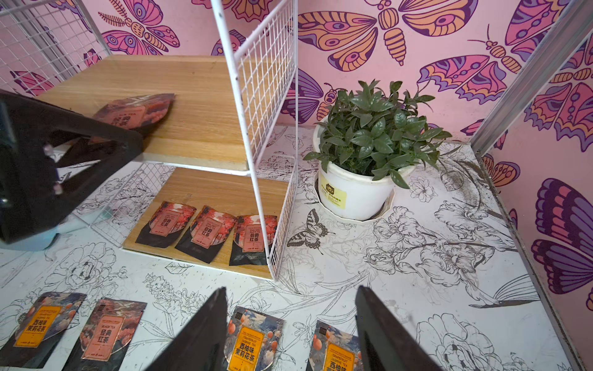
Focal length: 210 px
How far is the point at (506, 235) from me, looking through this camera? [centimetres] 38.4 cm
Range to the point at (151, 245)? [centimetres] 37.4 cm
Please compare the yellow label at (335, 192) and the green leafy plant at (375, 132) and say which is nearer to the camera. The green leafy plant
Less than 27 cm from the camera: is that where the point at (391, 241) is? No
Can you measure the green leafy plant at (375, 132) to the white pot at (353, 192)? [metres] 0.103 m
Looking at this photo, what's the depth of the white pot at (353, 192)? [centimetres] 33.1 cm
